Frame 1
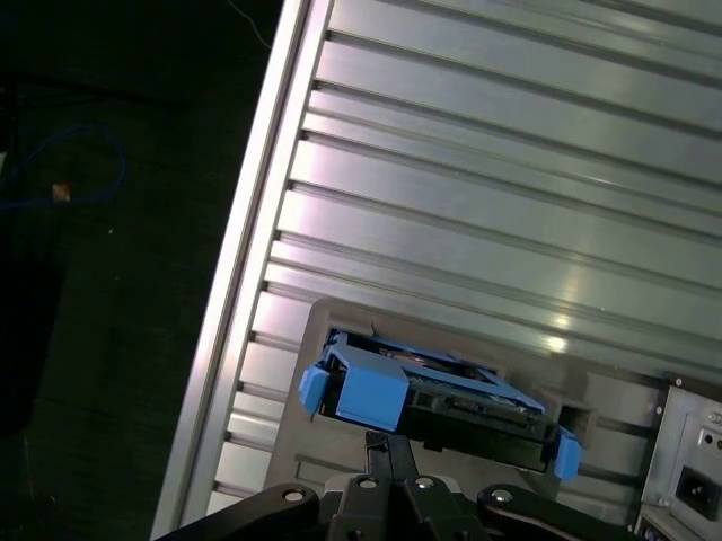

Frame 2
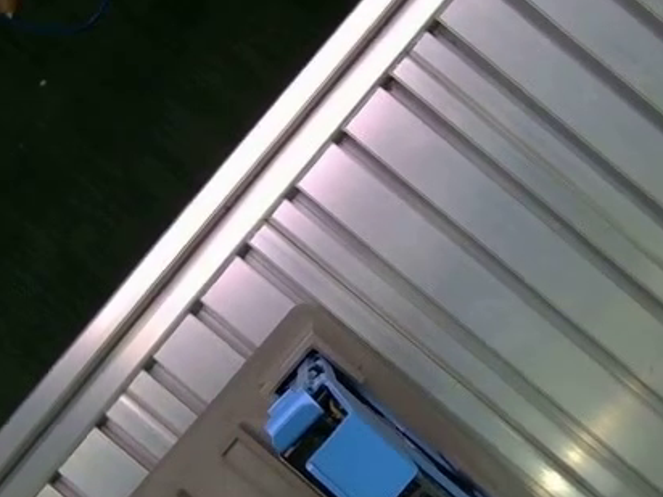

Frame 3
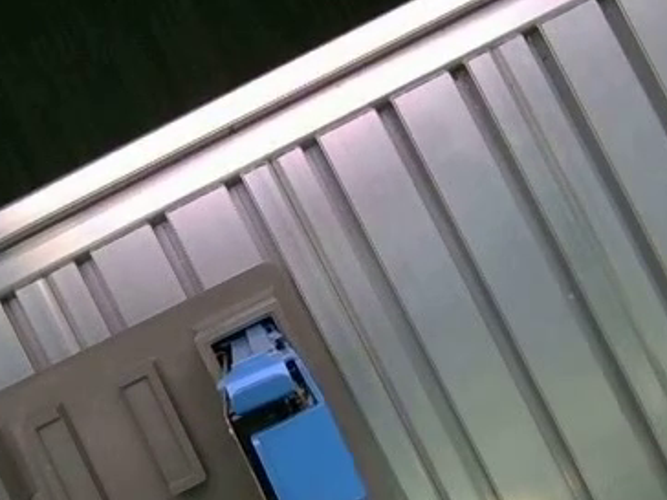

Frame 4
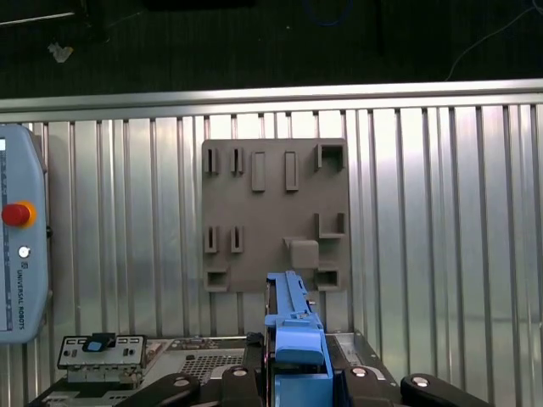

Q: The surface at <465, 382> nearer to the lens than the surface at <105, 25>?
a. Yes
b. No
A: a.
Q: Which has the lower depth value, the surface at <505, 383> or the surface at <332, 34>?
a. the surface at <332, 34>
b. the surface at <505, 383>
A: b.
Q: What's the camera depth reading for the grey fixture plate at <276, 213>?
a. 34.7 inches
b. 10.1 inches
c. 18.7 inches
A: c.
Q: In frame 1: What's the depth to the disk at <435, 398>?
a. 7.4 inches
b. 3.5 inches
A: a.
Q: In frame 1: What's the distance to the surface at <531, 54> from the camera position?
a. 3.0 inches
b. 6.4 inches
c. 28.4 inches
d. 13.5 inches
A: d.
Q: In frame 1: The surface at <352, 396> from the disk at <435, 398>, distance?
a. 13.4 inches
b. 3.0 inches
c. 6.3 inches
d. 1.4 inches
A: d.
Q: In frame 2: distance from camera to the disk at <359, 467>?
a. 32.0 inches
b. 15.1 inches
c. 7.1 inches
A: c.
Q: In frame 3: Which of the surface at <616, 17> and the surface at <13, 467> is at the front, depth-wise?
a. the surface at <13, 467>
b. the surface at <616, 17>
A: a.
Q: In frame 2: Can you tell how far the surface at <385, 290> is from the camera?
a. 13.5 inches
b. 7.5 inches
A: a.
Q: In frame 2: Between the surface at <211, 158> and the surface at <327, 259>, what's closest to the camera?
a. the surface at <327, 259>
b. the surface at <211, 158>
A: a.
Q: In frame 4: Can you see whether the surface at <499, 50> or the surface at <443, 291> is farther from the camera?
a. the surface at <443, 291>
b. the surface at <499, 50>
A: b.
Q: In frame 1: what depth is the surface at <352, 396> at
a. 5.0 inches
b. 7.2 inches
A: b.
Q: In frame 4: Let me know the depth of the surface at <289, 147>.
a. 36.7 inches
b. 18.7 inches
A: b.
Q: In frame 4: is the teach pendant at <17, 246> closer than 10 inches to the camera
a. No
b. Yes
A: a.
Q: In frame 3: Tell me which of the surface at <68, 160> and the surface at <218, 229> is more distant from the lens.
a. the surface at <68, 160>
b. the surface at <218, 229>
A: a.
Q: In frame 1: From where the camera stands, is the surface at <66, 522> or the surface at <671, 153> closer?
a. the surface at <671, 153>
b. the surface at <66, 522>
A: a.
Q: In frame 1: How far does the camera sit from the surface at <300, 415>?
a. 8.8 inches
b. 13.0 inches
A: b.
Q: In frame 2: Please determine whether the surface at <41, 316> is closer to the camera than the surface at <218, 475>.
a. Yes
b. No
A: b.
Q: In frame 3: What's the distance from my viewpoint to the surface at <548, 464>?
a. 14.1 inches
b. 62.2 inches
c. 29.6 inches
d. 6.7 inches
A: a.
